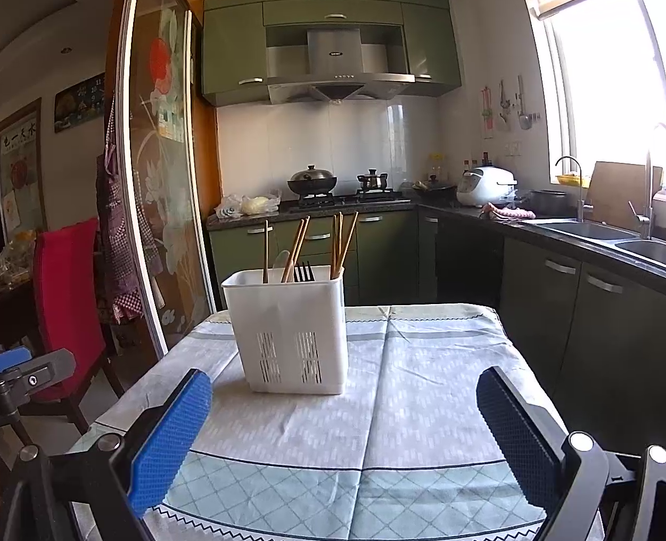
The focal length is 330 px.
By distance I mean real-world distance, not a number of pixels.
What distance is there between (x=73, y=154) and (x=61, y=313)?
6.898ft

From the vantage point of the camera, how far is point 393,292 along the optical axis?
6.855 feet

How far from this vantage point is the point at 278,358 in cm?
39.6

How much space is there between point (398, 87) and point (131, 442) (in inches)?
92.26

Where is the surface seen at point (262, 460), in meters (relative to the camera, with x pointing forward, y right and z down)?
(0.301, -0.076, 0.200)

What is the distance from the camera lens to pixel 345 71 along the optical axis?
1.898 meters

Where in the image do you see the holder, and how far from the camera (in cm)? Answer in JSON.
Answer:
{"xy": [289, 332], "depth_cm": 38.1}

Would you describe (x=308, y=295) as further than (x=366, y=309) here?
No

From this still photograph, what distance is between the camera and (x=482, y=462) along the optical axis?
26.2 cm

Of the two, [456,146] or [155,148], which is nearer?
[155,148]

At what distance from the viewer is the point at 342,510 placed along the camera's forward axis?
9.18 inches

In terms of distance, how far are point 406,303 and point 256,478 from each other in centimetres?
192.8

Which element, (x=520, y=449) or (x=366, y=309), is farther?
(x=366, y=309)

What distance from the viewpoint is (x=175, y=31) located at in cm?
122.7

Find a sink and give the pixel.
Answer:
(662, 252)

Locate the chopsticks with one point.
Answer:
[344,247]

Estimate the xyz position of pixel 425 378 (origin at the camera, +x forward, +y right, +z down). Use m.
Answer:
(0.417, 0.126, 0.146)

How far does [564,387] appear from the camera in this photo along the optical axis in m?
0.796

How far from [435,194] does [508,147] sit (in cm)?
57.6

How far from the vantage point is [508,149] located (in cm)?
170.6
